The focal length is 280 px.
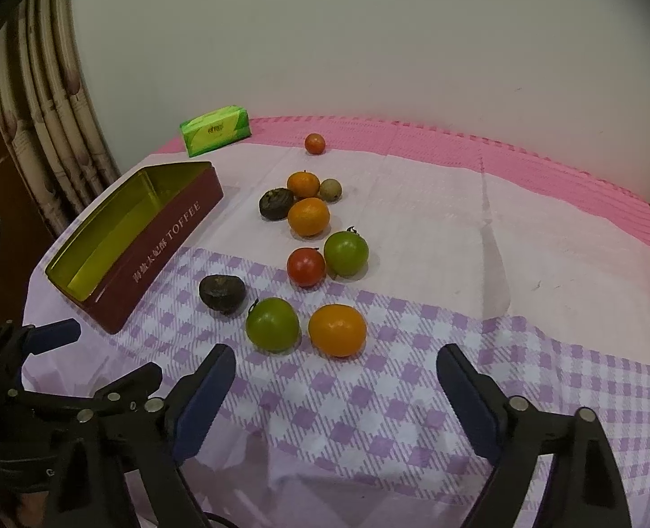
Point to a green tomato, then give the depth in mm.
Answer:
(273, 324), 176 mm

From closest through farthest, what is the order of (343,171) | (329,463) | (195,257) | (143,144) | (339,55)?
(329,463), (195,257), (343,171), (339,55), (143,144)

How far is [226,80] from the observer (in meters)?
0.529

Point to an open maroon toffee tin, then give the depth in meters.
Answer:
(167,244), 0.267 meters

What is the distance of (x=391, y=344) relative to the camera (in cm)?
18.4

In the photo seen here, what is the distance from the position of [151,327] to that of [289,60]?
0.538 m

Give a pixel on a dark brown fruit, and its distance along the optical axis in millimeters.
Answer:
(222, 294), 203 millimeters

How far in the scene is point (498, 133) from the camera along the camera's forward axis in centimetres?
39.8

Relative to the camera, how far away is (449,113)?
1.375 feet

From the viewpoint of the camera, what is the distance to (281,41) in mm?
425

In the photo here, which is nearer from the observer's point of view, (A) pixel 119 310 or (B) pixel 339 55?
(A) pixel 119 310

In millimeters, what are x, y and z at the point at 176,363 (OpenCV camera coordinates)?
(-116, 76, 184)

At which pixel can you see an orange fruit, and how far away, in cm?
(338,330), 17.0 cm

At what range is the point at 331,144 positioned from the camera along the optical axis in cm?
42.1

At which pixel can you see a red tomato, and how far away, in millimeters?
(306, 267), 215 millimeters

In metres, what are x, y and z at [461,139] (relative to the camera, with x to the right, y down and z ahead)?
(0.239, -0.223, 0.414)

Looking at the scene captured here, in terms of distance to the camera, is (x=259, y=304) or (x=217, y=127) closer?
(x=259, y=304)

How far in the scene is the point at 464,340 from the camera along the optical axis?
179 mm

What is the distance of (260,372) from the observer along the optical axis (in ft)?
0.582

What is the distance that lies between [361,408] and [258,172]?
0.338m

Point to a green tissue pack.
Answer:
(215, 130)

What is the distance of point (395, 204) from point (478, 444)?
0.263 m

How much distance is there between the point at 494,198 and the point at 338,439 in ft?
1.018
